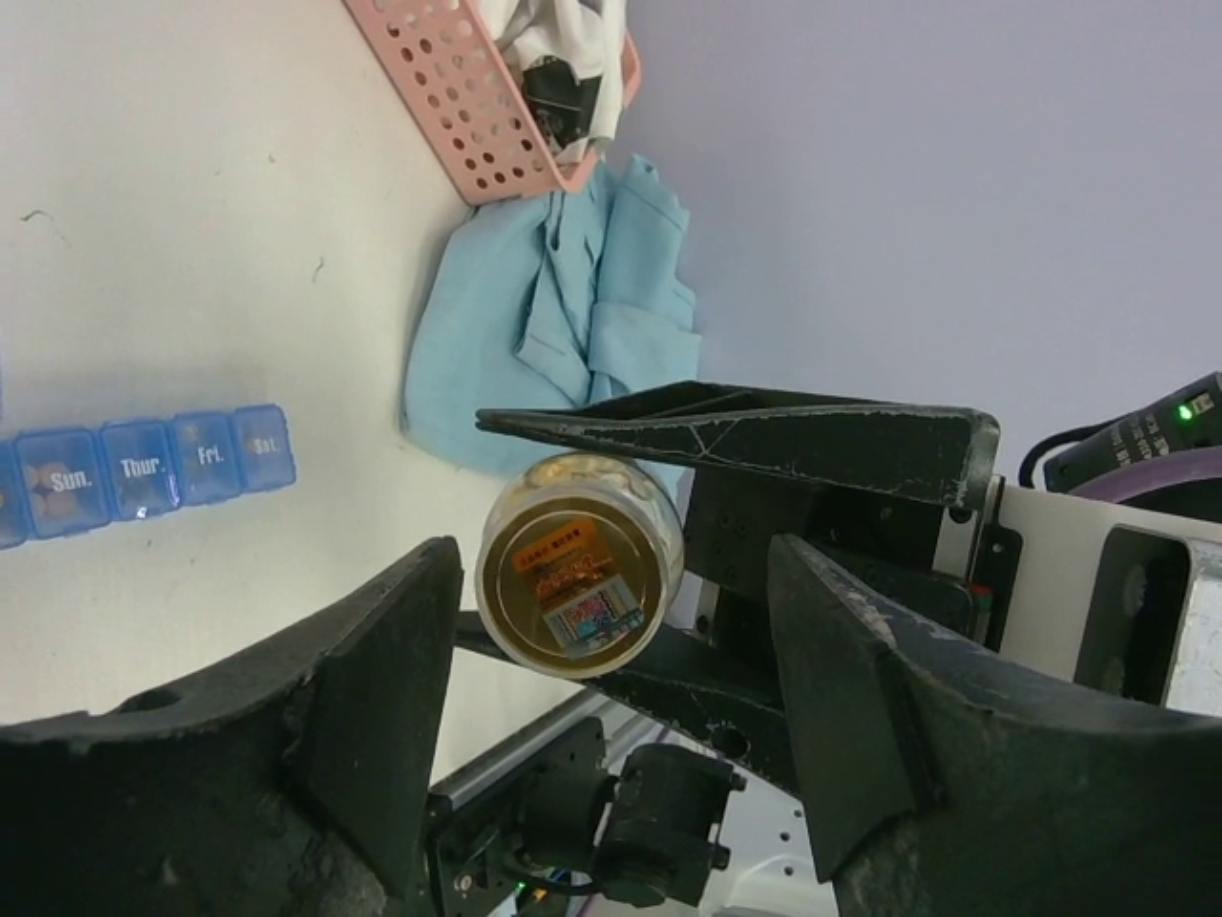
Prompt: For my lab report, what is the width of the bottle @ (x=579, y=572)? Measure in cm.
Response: About 4.1 centimeters.

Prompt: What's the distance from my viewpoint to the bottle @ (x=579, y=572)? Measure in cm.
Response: About 15.2 centimeters.

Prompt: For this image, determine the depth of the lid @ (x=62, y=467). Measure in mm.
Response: About 269 millimeters.

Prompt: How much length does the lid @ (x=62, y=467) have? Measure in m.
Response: About 0.038 meters.

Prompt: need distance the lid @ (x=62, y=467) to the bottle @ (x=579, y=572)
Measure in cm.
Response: About 23.0 centimeters.

